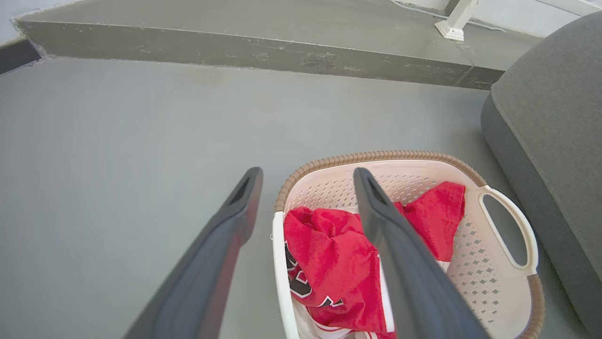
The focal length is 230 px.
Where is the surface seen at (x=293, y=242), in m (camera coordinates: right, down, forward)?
(-0.009, 0.098, 0.283)

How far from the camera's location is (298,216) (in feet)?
1.010

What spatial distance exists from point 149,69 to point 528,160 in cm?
76.3

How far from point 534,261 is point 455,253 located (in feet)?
0.309

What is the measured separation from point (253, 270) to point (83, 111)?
413mm

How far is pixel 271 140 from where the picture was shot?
0.443m

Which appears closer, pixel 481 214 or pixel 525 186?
pixel 481 214

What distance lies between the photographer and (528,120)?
0.402 meters

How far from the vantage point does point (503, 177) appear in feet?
1.640

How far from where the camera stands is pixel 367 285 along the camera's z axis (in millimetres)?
277

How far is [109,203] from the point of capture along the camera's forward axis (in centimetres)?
33.3

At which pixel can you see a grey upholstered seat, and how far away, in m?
[555,141], 0.360 m

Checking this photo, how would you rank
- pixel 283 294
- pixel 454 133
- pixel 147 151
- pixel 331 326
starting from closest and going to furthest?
pixel 283 294 < pixel 331 326 < pixel 147 151 < pixel 454 133

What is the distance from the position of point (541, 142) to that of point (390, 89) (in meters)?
0.323

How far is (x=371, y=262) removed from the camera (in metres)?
0.284

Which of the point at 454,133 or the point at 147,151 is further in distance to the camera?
the point at 454,133

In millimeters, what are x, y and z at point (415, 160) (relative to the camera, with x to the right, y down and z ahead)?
(156, -3, 312)

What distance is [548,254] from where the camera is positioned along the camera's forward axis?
15.01 inches
